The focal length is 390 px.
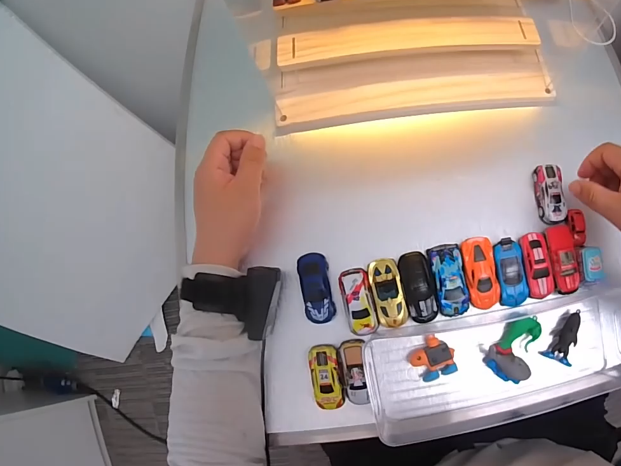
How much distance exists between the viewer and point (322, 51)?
38.6cm

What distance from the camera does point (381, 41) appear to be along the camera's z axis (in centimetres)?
37.6

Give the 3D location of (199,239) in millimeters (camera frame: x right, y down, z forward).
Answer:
(-110, 6, 375)

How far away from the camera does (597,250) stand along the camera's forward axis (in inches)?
12.29

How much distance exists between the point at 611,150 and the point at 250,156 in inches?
13.38

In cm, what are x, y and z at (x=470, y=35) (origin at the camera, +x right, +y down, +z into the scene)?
(16.0, -21.7, 35.7)

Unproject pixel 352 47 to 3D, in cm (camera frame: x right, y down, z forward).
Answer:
(3.5, -19.6, 38.1)

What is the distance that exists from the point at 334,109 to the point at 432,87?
112mm

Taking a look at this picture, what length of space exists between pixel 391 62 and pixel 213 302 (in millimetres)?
315

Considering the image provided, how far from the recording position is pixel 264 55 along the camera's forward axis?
397 mm

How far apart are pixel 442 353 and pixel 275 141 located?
28.8 cm

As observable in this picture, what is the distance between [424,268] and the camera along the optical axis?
36.4 cm

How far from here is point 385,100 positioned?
407mm

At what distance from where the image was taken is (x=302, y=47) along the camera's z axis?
0.393m

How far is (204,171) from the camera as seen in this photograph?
0.370 metres

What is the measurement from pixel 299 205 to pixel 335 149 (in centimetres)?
7.2

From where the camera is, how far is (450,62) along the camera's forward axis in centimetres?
39.8
